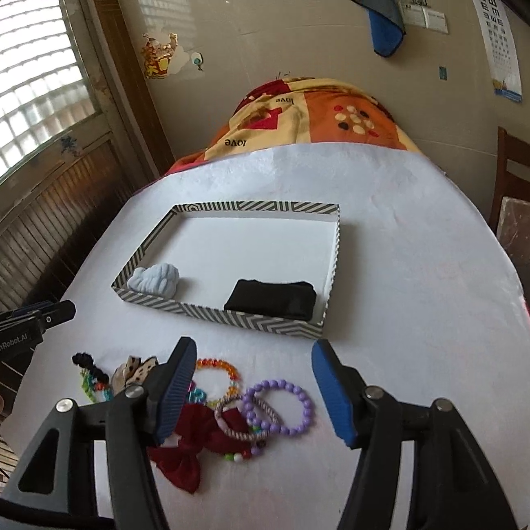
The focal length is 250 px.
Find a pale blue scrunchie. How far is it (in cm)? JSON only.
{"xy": [157, 279], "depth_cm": 34.7}
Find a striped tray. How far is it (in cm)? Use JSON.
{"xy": [221, 316], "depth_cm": 29.7}
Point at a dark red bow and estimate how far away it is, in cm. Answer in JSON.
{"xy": [185, 453], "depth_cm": 19.5}
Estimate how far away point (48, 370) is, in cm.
31.2
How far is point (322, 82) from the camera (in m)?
0.555
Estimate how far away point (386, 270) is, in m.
0.319
